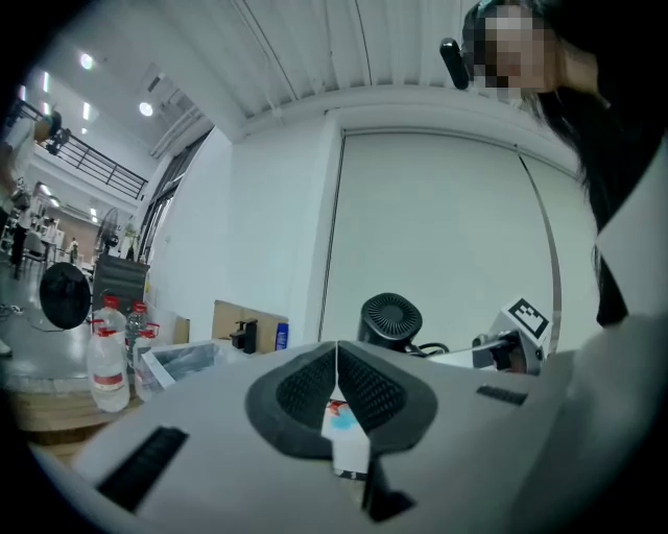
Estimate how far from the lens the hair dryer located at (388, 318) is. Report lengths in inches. Its depth is about 6.3 inches.
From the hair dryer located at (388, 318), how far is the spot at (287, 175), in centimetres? It's about 114.6 centimetres.
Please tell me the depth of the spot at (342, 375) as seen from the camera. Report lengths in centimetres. 9.5 centimetres.
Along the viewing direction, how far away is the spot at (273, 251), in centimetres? Approximately 86.4 centimetres.
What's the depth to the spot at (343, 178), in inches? Close to 42.9 inches.
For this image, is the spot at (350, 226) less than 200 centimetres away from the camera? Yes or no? Yes.
